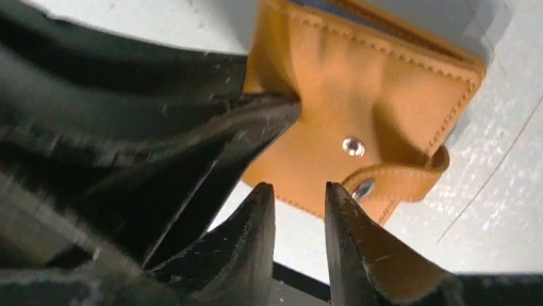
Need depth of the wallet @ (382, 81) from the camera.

The range from the camera to the wallet @ (382, 81) is 0.145 metres.

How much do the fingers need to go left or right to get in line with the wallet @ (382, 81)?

Lining my fingers up with the wallet @ (382, 81) takes a sideways move of 0.026 metres to the right.

